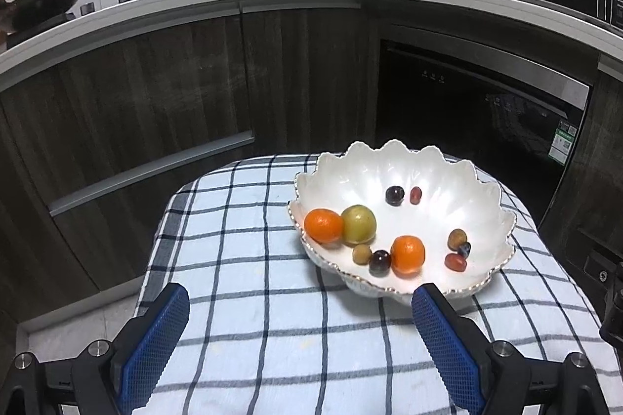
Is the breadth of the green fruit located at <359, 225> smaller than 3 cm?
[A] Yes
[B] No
[B]
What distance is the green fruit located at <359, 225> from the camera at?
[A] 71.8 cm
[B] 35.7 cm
[B]
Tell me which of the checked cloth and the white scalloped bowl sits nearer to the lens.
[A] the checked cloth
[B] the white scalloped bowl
[A]
